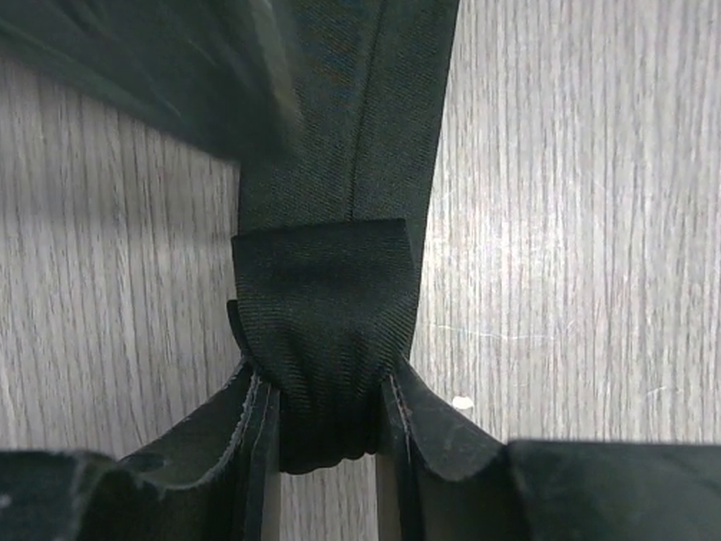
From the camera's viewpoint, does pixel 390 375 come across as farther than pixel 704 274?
No

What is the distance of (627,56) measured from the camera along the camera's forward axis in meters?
0.156

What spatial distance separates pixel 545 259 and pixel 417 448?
9.5 cm

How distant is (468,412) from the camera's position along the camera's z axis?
16.0 cm

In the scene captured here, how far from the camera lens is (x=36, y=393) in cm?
15.1

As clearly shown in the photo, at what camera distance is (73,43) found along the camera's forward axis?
0.081m

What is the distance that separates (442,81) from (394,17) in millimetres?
20

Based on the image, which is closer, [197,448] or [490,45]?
[197,448]

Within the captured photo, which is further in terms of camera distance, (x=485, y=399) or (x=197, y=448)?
(x=485, y=399)

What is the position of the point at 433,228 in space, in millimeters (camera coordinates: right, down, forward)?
(20, -11, 156)

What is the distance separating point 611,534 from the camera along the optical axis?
0.102 feet

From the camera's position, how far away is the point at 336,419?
128 mm

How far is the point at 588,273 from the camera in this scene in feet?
0.524

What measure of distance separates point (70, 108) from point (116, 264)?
0.141ft

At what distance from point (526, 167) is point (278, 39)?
92 millimetres

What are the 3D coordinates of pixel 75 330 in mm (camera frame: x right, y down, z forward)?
(-78, 17, 151)

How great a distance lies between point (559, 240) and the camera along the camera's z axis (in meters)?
0.158
